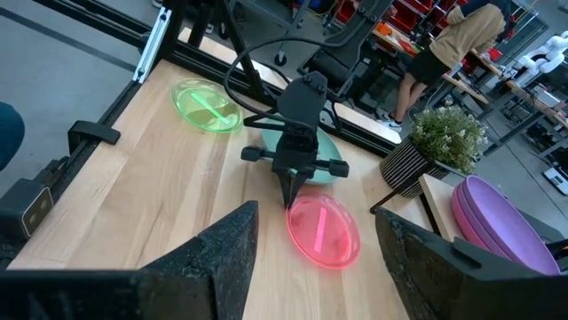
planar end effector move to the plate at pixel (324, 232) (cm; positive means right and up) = +5.6, -24.6
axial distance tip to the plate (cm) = 34.5
